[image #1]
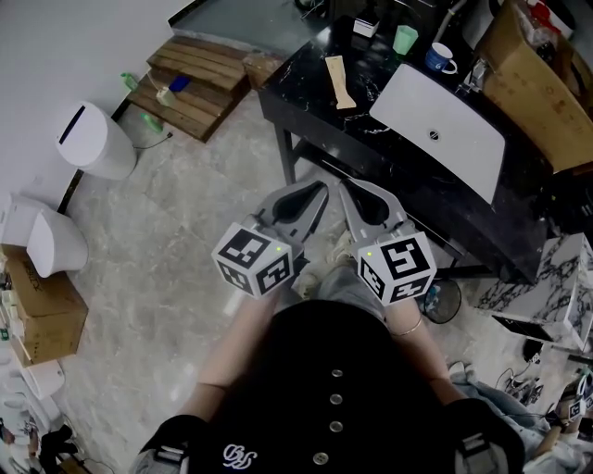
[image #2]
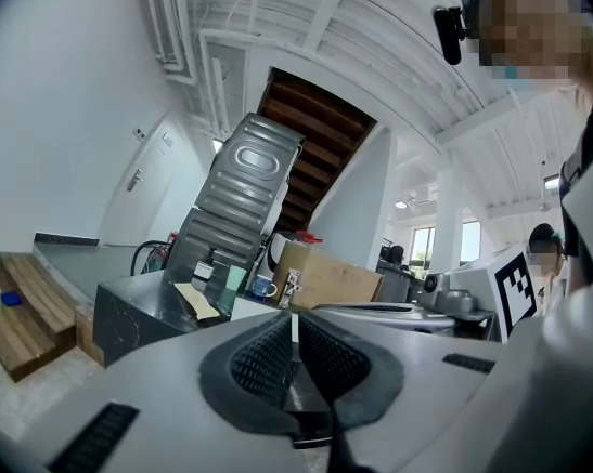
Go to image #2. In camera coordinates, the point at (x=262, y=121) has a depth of 1.04m.
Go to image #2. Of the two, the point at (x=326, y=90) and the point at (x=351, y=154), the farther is the point at (x=351, y=154).
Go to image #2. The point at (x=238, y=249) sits 0.96m from the camera.
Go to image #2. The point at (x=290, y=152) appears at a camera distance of 1.09m.
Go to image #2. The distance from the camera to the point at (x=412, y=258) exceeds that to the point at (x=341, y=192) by 4.10m.
